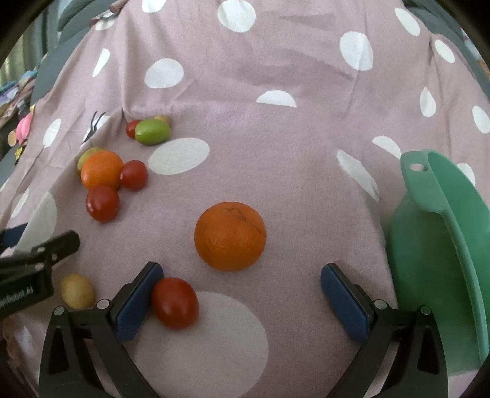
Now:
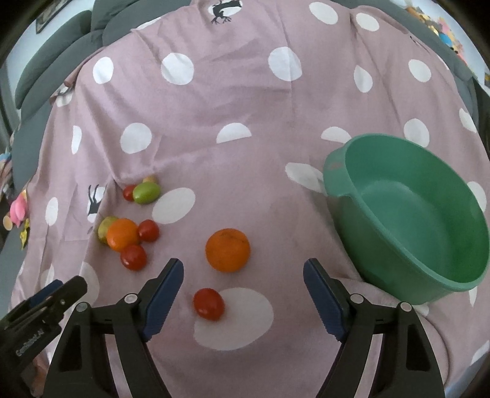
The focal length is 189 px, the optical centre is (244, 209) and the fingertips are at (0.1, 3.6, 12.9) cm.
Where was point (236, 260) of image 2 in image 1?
[237, 252]
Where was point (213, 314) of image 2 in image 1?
[177, 321]
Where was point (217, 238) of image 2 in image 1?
[220, 213]
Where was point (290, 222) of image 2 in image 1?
[328, 222]
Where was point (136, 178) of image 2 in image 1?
[147, 114]
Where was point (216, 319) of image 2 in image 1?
[178, 328]
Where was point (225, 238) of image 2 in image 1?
[232, 216]
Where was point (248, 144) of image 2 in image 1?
[291, 115]
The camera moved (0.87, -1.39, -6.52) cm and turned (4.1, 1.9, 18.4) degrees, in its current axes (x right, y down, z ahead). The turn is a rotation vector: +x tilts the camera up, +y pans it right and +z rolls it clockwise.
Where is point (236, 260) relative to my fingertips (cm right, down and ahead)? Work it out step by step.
Match in image 1: (237, 252)
Lens distortion: small
Corrected for the turn = (237, 252) rotated by (-4.1, -1.9, -18.4) degrees = (247, 267)
Disparity in x = 247 - 236 = 11 px
Pixels from centre = 247 - 244 = 3 px
Depth = (focal length × move right - pixels from centre × move ahead) / disparity = (189 × 0.87 - 3 × (-6.52)) / 11 = (164.43 - (-19.56)) / 11 = 183.99 / 11 = 16.7 cm
Right of the camera = (x - centre x) × depth / focal length = (236 - 244) × 16.7 / 189 = -0.7 cm
Down from the camera = (y - centre y) × depth / focal length = (260 - 209) × 16.7 / 189 = 4.5 cm
Offset = (right, down, depth) - fingertips = (-0.7, 4.5, 16.7) - (0.1, 3.6, 12.9) = (-0.8, 0.9, 3.8) cm
If I closed now, would that point be between the fingertips? no
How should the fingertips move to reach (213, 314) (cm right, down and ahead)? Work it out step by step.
Match in image 1: (177, 321)
Lens distortion: too large to triangulate
Depth ≈ 13.7 cm
Right of the camera ≈ -2.5 cm
Down from the camera ≈ 8.6 cm
Offset = (right, down, depth) - fingertips = (-2.5, 8.6, 13.7) - (0.1, 3.6, 12.9) = (-2.6, 5.0, 0.8) cm
If I closed now, would that point be between the fingertips? no
